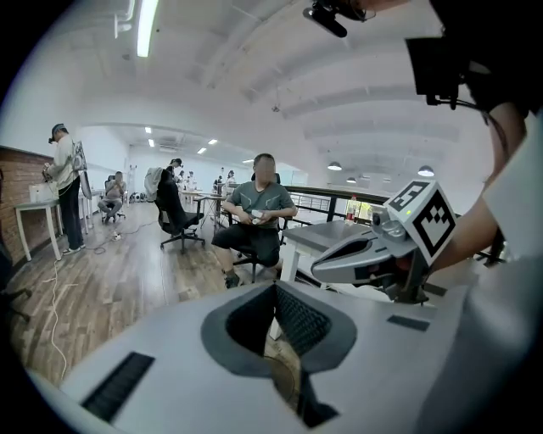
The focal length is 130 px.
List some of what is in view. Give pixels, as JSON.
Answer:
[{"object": "person", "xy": [255, 213]}]

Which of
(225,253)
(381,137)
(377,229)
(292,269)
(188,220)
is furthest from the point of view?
(381,137)

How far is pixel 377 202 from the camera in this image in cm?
93.0

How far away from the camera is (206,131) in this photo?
2.657m

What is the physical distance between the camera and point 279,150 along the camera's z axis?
4.468 meters

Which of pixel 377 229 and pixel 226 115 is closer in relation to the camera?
pixel 377 229

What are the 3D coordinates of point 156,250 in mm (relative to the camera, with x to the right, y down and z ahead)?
(-1643, 469, 1410)

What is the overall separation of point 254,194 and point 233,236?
411mm

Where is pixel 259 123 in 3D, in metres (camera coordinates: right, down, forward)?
(-0.423, -3.014, 3.513)

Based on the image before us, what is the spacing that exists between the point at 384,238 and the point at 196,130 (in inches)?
147.92

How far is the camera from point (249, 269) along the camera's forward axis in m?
1.469

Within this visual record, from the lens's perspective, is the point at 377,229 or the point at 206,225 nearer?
the point at 377,229

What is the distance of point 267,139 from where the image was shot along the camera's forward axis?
156.42 inches

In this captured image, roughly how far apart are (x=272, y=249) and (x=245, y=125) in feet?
12.666

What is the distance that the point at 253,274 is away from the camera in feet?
4.056

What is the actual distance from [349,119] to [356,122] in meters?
0.255

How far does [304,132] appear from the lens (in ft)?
15.444

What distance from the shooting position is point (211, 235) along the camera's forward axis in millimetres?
2323
